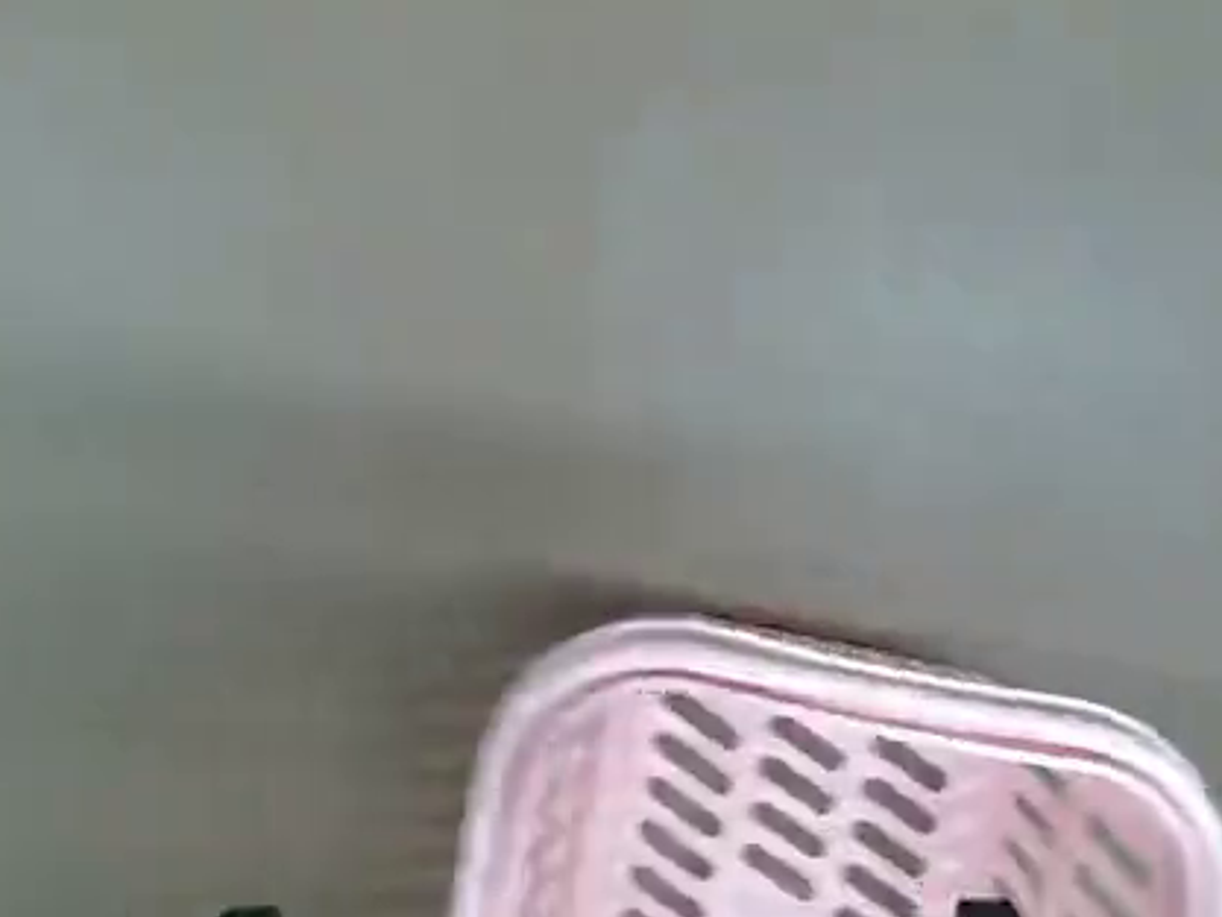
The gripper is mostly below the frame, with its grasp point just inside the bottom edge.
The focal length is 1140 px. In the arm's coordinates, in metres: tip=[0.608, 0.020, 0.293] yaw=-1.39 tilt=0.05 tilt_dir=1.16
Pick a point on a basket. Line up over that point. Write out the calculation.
Basket: pixel (731, 830)
Going straight down, the gripper lands at: (682, 680)
Gap right in the image ≈ 0.010 m
Gap up in the image ≈ -0.096 m
Image right, in the arm's axes = (cos(yaw), sin(yaw)) = (cos(-1.39), sin(-1.39)) = (0.180, -0.984)
Image up, in the arm's axes = (-sin(yaw), cos(yaw)) = (0.984, 0.180)
Move = gap right × image right + gap up × image up = 0.010 × (0.180, -0.984) + (-0.096) × (0.984, 0.180) = (-0.093, -0.027) m
Target = tip + move = (0.608, 0.020) + (-0.093, -0.027) = (0.515, -0.007) m
Length of the move = √((-0.093)² + (-0.027)²) = 0.097 m
Already lined up (within 0.02 m)? 0.097 ≥ 0.02, so no
